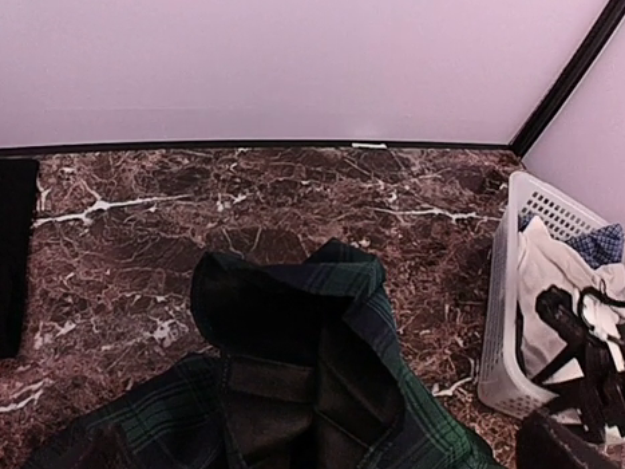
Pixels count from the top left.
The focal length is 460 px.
Question: The spot at pixel 522,243 is how far from the spot at pixel 26,452?
(A) 204.9 centimetres
(B) 110.1 centimetres
(C) 59.2 centimetres
(D) 381.2 centimetres
Answer: C

Question: Need the camera-distance difference: the spot at pixel 526,247 minus the spot at pixel 163,20.
(A) 11.7 centimetres
(B) 4.5 centimetres
(C) 7.2 centimetres
Answer: A

Question: If I'm looking through this camera, how far away is the spot at pixel 159,442?
(A) 12.9 centimetres
(B) 25.3 centimetres
Answer: B

Question: What's the camera depth reading for the spot at pixel 201,66?
(A) 102.6 centimetres
(B) 207.5 centimetres
(C) 25.1 centimetres
(D) 50.7 centimetres
Answer: D

Question: How far back from the lens is the spot at pixel 522,243?
(A) 111.2 centimetres
(B) 28.1 centimetres
(C) 221.2 centimetres
(D) 55.9 centimetres
Answer: D

